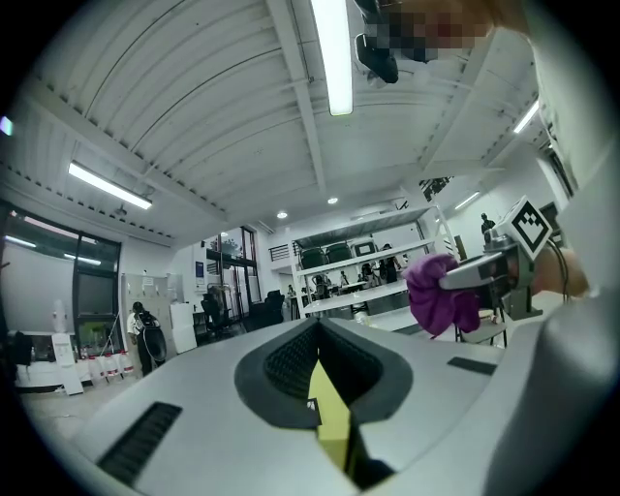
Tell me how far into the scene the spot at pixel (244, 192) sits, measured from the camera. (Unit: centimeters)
About 221.7 cm
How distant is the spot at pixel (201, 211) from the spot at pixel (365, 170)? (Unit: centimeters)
About 285.2 cm
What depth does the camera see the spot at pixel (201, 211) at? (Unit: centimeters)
About 203.9 cm
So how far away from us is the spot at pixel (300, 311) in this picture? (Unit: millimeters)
About 1542 mm
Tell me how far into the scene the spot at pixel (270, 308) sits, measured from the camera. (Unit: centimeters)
About 205.0 cm
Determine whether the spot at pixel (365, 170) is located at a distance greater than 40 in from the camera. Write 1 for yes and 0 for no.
1
